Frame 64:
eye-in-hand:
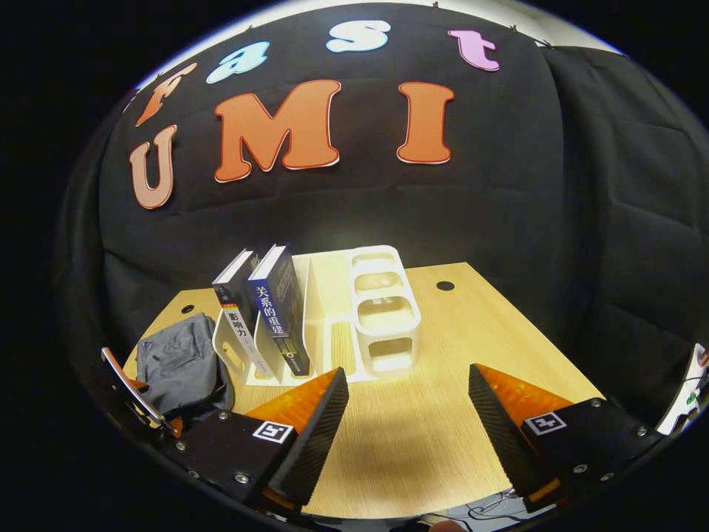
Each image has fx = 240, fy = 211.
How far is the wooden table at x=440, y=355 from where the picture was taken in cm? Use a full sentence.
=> The depth of the wooden table at x=440, y=355 is 41.3 cm.
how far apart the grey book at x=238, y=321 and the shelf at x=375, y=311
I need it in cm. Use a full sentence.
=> Taking depth into account, the grey book at x=238, y=321 and the shelf at x=375, y=311 are 22.9 cm apart.
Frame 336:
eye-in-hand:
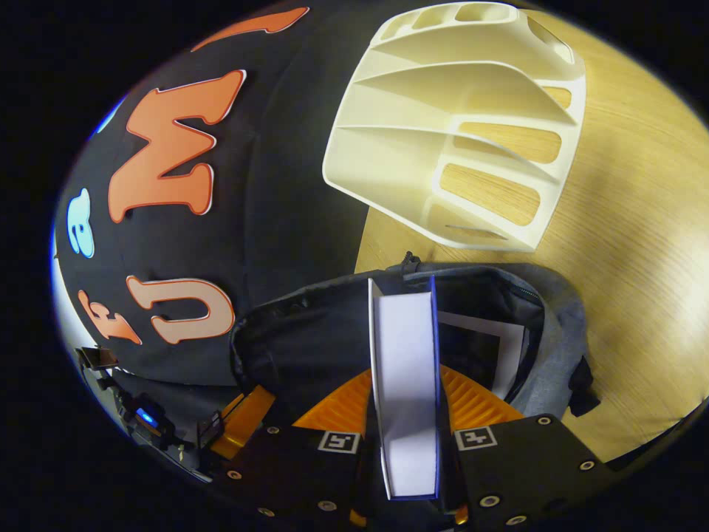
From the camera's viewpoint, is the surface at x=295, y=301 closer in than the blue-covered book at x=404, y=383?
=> no
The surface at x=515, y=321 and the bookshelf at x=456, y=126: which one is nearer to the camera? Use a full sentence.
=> Of the surface at x=515, y=321 and the bookshelf at x=456, y=126, the camera is closer to the surface at x=515, y=321.
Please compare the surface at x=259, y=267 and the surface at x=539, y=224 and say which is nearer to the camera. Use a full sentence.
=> Of the surface at x=539, y=224 and the surface at x=259, y=267, the one nearer the lens is the surface at x=539, y=224.
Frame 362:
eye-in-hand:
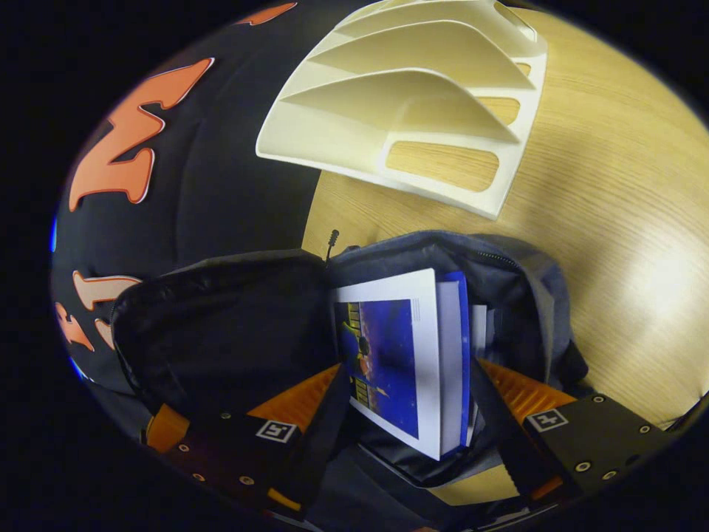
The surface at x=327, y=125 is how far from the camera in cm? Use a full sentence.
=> Looking through the camera, the surface at x=327, y=125 is about 26.6 cm away.
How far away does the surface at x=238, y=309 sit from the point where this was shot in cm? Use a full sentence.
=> The depth at the surface at x=238, y=309 is 17.4 cm.
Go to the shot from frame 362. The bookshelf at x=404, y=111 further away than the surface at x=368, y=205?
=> no
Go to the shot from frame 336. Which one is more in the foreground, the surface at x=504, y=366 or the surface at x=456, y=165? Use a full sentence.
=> Measured from the camera, the closer of the surface at x=504, y=366 and the surface at x=456, y=165 is the surface at x=504, y=366.
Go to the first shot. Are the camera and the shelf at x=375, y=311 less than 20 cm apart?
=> no
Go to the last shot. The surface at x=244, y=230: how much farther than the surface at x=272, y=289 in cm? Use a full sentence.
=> From the camera, the surface at x=244, y=230 is more distant than the surface at x=272, y=289 by 31.3 cm.
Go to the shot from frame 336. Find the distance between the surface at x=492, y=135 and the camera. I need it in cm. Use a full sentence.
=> As far as I can tell, the surface at x=492, y=135 is 22.8 cm from the camera.
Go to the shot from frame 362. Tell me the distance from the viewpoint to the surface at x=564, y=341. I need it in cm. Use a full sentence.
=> The distance from the camera to the surface at x=564, y=341 is 10.9 cm.
